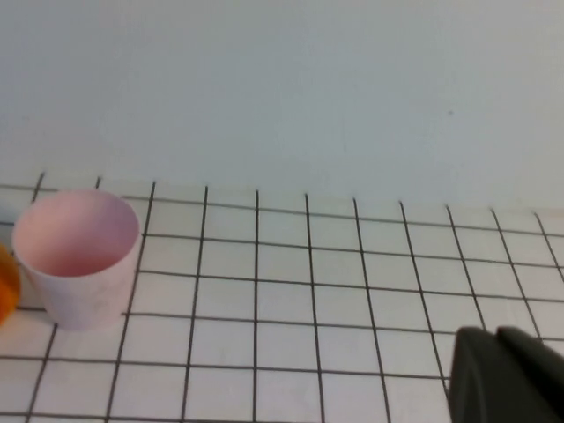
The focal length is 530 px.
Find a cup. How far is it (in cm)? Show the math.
Location: (75, 238)
Edges: (75, 190), (75, 329)
Span in pixels = 329 - 190 = 139 px
Physical span ≈ 10.4 cm
Distance from the camera = focal length × physical span / span in pixels = 530 × 10.4 / 139 = 39.7 cm
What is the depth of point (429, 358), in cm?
44.7
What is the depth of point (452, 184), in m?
0.555
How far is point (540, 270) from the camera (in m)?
0.536
